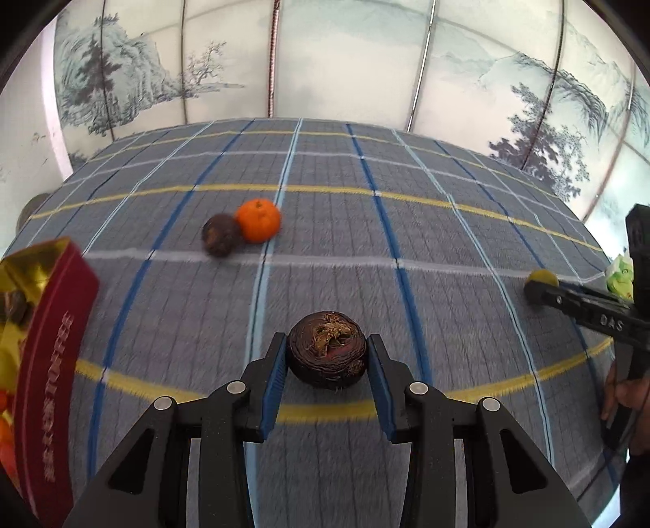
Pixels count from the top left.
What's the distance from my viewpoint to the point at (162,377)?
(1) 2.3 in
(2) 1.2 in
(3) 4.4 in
3
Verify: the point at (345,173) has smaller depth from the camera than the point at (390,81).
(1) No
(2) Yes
2
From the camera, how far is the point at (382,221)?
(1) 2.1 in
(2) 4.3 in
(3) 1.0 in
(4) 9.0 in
4
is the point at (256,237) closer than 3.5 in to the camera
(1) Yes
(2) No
2
